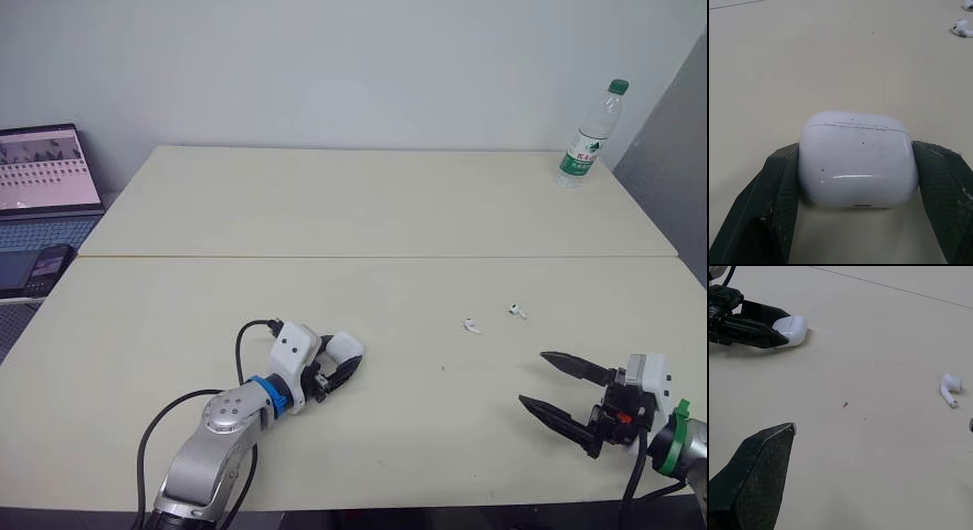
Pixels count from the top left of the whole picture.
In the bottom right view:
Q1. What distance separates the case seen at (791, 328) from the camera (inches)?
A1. 12.0 in.

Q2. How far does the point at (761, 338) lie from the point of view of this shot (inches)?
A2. About 11.6 in from the camera.

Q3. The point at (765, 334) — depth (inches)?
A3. Its depth is about 11.4 in.

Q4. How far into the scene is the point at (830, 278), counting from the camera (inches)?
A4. Roughly 19.3 in from the viewpoint.

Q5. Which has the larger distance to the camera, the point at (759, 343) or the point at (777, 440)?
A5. The point at (759, 343) is more distant.

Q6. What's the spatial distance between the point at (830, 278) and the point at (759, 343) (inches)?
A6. They're about 10.4 in apart.

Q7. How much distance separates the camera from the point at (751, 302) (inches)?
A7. Estimated at 12.9 in.

